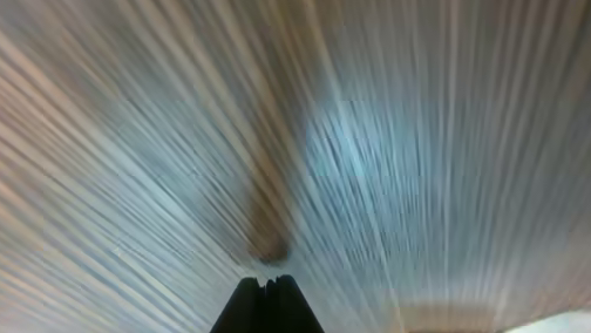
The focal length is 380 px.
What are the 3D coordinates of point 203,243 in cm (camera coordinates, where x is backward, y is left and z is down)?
(-8.8, 2.2, 1.8)

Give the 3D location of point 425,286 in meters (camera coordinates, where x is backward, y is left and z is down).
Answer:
(-0.110, -0.036, 0.034)

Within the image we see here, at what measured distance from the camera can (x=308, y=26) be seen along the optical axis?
4.7 centimetres

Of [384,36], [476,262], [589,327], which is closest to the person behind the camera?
[384,36]

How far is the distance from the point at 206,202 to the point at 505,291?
9.2 centimetres

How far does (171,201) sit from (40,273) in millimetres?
58

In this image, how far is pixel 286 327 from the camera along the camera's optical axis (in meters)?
0.07

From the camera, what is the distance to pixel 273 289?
8.7 centimetres

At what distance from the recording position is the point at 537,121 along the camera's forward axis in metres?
0.06

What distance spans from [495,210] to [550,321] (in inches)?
3.05

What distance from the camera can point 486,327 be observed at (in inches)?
5.52

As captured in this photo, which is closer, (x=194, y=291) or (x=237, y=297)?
(x=237, y=297)

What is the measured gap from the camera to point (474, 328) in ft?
0.46

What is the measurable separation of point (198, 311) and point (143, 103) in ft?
0.29

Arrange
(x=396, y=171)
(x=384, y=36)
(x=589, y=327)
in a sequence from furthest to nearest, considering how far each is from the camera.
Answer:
(x=589, y=327) > (x=396, y=171) > (x=384, y=36)

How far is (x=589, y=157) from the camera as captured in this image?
68 mm

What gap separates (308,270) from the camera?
10.0cm

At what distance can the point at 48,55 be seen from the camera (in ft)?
0.16

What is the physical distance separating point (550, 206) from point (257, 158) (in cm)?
6.0

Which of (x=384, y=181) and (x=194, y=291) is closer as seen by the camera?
(x=384, y=181)

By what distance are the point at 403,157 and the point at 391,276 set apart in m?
0.05

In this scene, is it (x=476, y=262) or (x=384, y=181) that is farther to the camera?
(x=476, y=262)

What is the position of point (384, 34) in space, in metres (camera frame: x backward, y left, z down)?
(-0.048, -0.011, -0.016)
